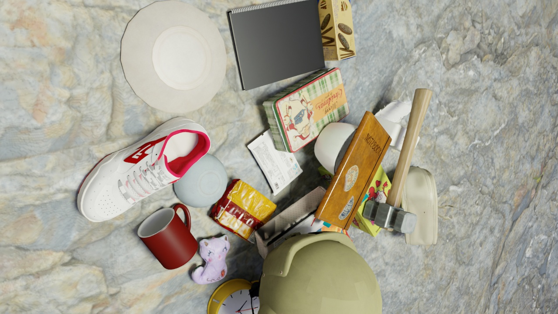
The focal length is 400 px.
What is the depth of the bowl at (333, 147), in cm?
84.2
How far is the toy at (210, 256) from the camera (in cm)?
79.0
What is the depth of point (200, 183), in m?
0.724
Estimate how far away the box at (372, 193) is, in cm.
96.9
